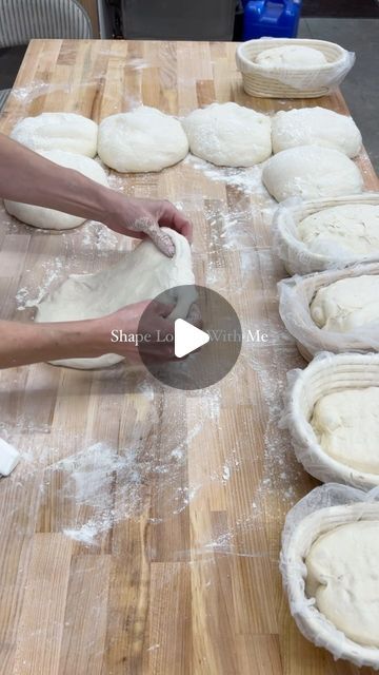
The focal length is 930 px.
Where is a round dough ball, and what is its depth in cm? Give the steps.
Location: (53, 214)
Opposite edges: (30, 224), (91, 159)
Apparent size = sqrt((91 - 30)^2 + (224 - 159)^2) = 89 px
Physical size: about 17.2 cm
Distance = focal length * physical size / apparent size = 930 * 17.2 / 89 = 179.7 cm
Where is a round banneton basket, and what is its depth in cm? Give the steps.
Location: (292, 75)
Opposite edges: (239, 70), (352, 66)
Apparent size = sqrt((352 - 239)^2 + (70 - 66)^2) = 113 px
Physical size: about 25.2 cm
Distance = focal length * physical size / apparent size = 930 * 25.2 / 113 = 207.4 cm
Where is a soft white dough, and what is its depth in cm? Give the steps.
Location: (122, 291)
Opposite edges: (36, 321), (190, 257)
Apparent size = sqrt((190 - 36)^2 + (321 - 257)^2) = 167 px
Physical size: about 29.3 cm
Distance = focal length * physical size / apparent size = 930 * 29.3 / 167 = 163.2 cm
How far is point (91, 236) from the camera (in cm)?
180.3
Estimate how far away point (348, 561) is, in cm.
127.6
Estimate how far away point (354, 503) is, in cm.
132.6
